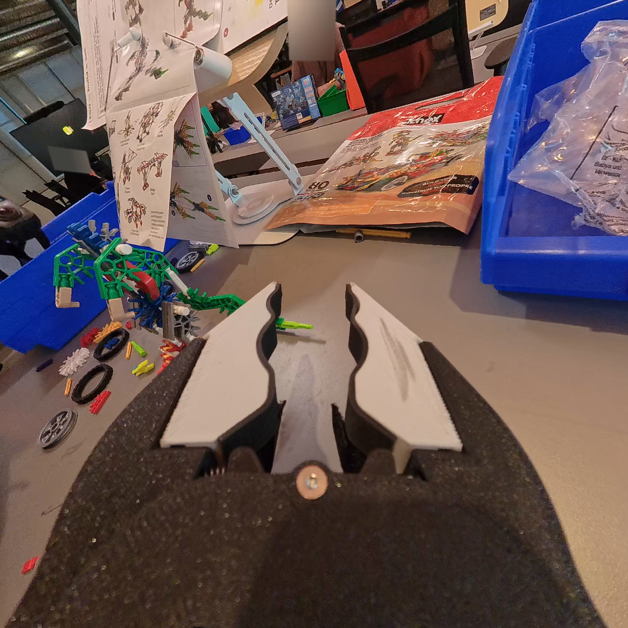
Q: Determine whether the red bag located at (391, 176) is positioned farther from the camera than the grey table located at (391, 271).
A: yes
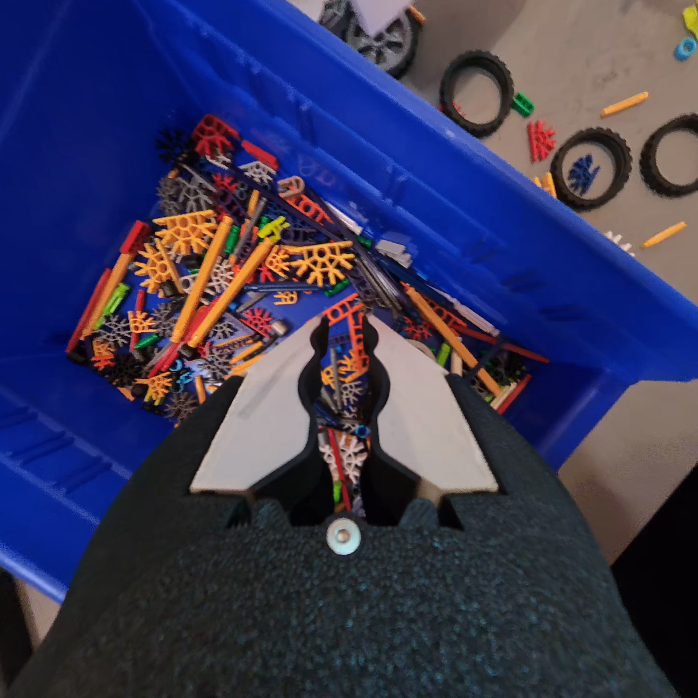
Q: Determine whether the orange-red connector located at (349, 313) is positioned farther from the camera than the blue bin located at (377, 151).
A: yes
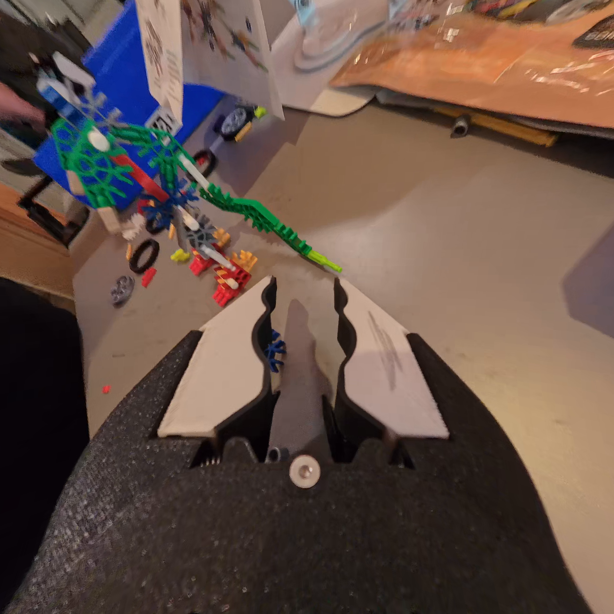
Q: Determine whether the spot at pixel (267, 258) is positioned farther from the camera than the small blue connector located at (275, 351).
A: yes
